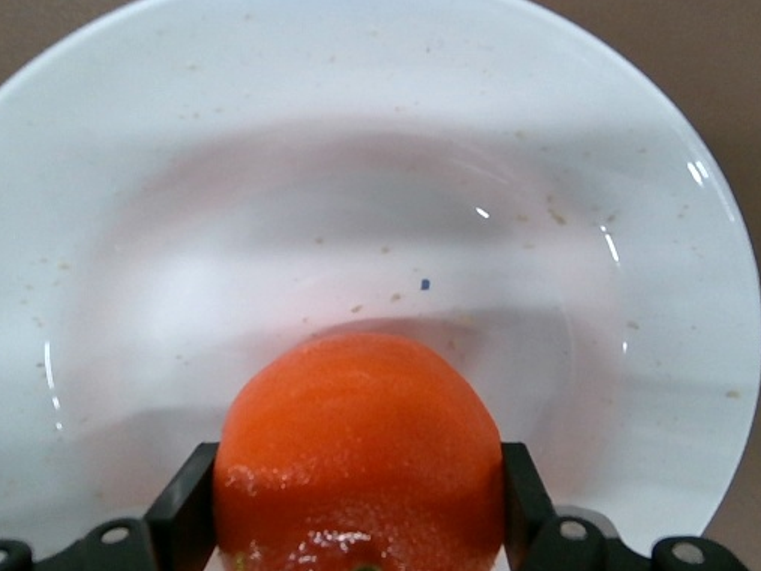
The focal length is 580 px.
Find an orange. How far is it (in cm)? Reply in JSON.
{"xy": [357, 471], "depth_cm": 11.9}
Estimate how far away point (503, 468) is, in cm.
14.2
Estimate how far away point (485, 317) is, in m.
0.180
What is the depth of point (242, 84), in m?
0.137
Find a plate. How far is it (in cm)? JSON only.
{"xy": [267, 157], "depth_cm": 15.3}
